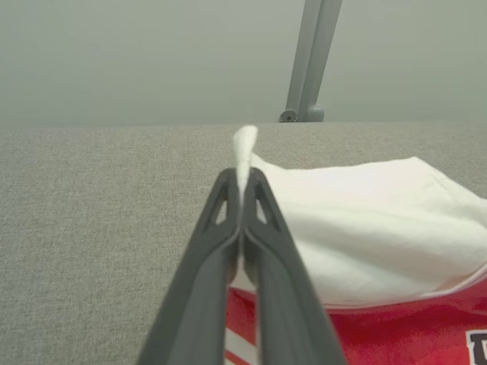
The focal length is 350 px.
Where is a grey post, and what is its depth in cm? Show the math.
Pixel: (319, 14)
Edge pixels: (302, 13), (336, 20)
Span in the image = √((336 − 302)² + (20 − 13)²) = 35 px
Actual span ≈ 6.0 cm
Distance = focal length × actual span ÷ span in the image = 350 × 6.0 ÷ 35 = 60.0 cm
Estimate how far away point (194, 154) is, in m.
0.32
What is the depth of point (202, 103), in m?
0.65
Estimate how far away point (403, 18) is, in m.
0.60
